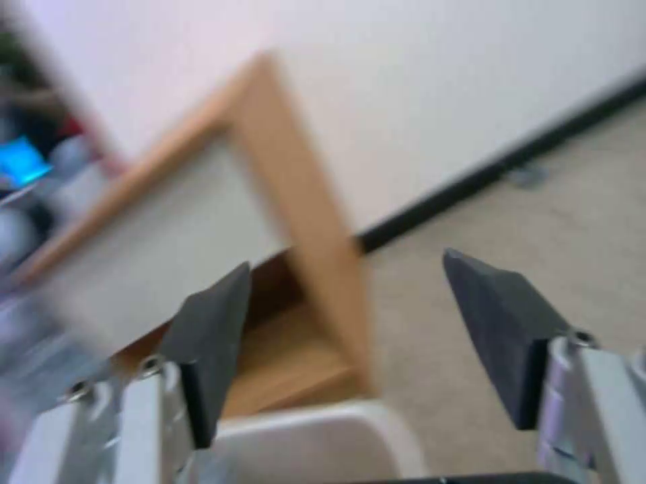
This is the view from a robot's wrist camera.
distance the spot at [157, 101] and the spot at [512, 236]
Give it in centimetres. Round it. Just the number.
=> 78
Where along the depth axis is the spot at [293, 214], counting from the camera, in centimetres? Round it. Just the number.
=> 47
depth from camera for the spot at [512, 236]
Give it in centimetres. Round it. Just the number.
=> 66
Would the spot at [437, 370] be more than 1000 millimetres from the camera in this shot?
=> no
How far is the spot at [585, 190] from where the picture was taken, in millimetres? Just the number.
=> 637
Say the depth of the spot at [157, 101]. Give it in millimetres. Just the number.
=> 703
